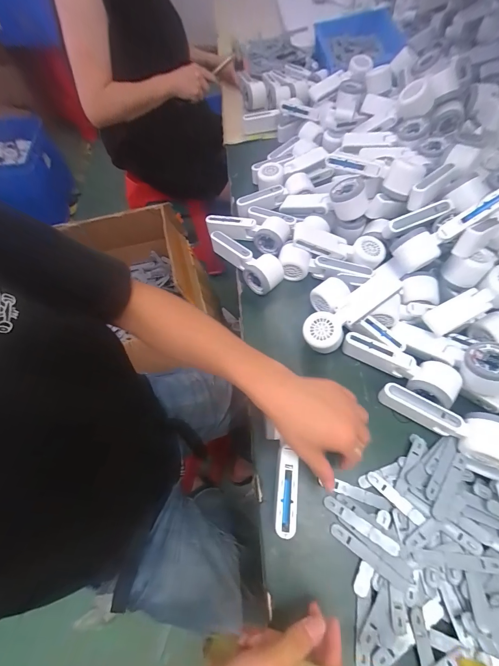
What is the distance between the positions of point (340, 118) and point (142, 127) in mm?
526

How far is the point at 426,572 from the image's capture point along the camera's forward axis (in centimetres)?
34.3

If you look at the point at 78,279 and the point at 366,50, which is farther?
the point at 366,50

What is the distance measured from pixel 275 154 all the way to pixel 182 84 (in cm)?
31.3

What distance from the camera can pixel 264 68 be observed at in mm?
814

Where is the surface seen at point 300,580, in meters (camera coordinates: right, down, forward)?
(0.062, 0.300, 0.357)

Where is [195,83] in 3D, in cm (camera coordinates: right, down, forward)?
(-13.5, -62.2, 73.3)

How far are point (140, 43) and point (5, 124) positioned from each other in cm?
104.8

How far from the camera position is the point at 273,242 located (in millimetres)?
559

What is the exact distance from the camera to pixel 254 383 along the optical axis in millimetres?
320

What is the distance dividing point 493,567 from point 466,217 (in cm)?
44.6

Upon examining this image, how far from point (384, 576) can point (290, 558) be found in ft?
0.36

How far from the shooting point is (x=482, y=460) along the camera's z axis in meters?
0.39

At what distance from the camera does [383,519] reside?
0.37 metres

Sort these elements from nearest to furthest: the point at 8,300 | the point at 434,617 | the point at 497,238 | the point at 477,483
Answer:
the point at 8,300, the point at 434,617, the point at 477,483, the point at 497,238

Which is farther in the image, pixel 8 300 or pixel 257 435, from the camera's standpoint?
pixel 257 435

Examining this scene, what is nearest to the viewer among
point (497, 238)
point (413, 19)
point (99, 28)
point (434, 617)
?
point (434, 617)

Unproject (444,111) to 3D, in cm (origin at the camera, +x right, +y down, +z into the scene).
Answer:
(37.9, -43.2, 57.3)

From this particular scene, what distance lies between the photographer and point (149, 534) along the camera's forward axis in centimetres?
49.2

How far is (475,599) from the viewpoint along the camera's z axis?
12.52 inches

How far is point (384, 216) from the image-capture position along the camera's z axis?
1.768ft

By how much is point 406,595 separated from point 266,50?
125.4 cm

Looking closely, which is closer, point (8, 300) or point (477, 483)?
point (8, 300)
